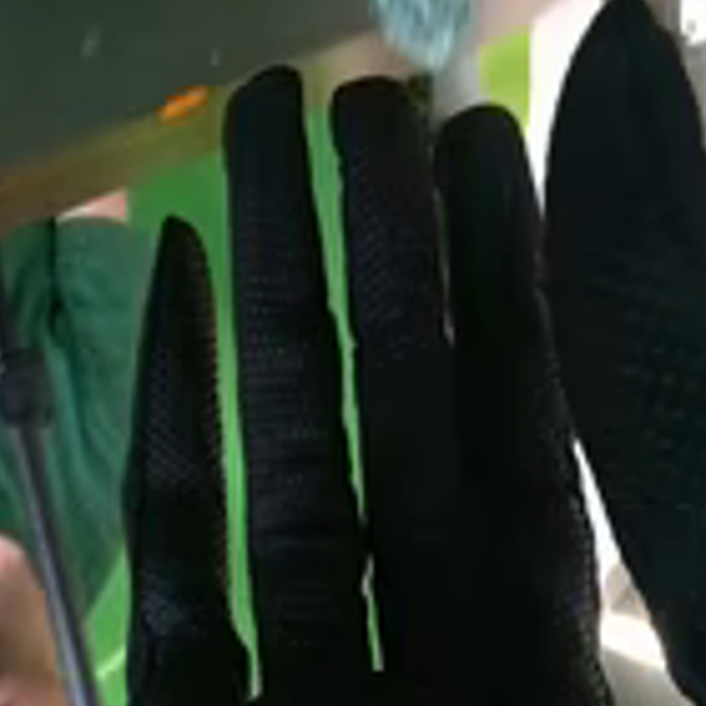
From the camera, how far is pixel 78,501? A rough figure will do. Write numbers in words. Answer: sixty-eight centimetres
From this vantage point, how far off is pixel 123,244? A rough figure will do. Write numbers in words. Answer: seventy-two centimetres
Pixel 103,471 — depth? A rough figure will do. Write numbers in words. Answer: seventy centimetres
Give an estimate of the distance between pixel 123,244 and pixel 103,471. A rough figure will do. Write numbers in words. Answer: sixteen centimetres
Quick one: depth of pixel 17,562? A rough figure will do. Write numbers in words. Answer: sixty-three centimetres
